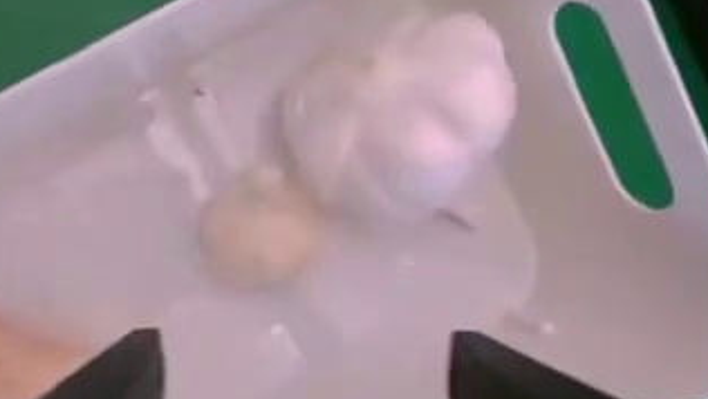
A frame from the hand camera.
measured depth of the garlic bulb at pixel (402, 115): 19 centimeters
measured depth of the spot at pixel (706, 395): 18 centimeters
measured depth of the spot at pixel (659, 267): 20 centimeters
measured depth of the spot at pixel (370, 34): 20 centimeters
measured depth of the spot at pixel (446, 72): 19 centimeters
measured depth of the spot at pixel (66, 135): 20 centimeters
